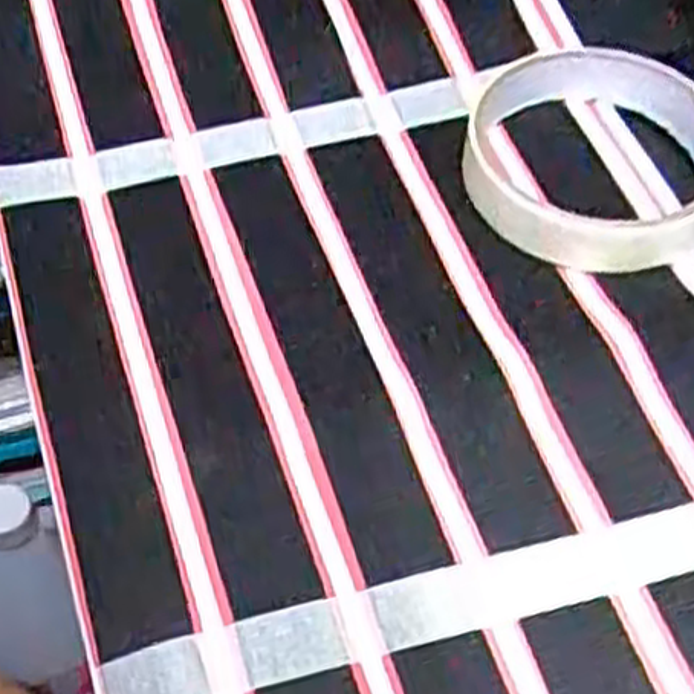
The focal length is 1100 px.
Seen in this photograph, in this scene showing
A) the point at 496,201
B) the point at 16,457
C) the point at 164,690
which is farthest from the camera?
the point at 16,457

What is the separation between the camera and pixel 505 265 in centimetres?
38.0

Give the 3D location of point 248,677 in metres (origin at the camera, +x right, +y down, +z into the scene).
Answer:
(-0.024, 0.082, 0.268)

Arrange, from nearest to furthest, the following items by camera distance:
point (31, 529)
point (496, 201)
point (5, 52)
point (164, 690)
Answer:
point (164, 690)
point (496, 201)
point (5, 52)
point (31, 529)

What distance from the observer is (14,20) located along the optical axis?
0.607 meters

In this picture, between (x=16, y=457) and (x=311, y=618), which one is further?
(x=16, y=457)

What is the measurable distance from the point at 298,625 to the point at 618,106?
0.227 m

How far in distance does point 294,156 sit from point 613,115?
117 mm

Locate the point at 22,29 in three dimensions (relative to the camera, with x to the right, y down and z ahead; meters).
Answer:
(-0.182, -0.177, 0.618)

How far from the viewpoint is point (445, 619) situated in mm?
279

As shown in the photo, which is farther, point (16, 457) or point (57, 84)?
point (16, 457)

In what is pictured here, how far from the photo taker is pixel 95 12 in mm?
603

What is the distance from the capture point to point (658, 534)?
11.63 inches

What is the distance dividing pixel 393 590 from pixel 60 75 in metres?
0.466

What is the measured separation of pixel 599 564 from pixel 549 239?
109 mm

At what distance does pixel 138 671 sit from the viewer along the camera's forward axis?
0.270 meters

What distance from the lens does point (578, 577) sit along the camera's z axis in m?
0.287

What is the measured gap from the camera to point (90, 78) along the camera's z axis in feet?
2.148

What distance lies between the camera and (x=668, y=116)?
397mm

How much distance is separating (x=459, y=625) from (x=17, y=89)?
0.512m

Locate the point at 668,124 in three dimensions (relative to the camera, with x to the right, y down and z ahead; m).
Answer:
(0.113, -0.078, 0.395)

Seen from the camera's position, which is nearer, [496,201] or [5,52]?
[496,201]

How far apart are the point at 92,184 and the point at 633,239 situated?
0.173 metres
